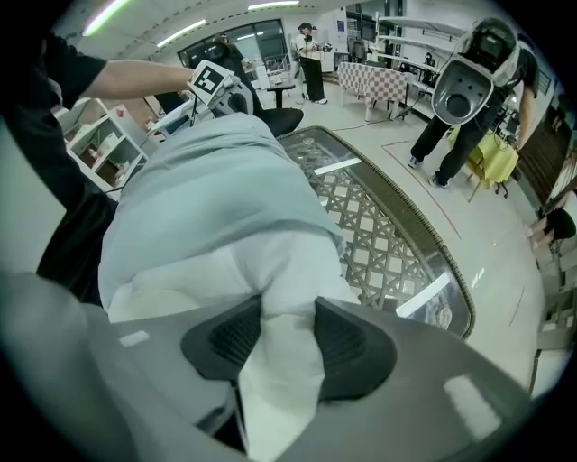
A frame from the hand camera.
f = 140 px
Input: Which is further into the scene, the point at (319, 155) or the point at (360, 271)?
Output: point at (319, 155)
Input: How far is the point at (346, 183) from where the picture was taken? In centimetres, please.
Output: 26.4
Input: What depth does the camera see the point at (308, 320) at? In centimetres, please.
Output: 7.8
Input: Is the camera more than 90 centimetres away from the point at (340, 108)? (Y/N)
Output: Y
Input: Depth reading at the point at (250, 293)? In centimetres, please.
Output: 9.2
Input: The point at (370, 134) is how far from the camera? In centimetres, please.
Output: 133.7
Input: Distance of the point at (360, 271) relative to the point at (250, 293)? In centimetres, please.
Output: 16.9
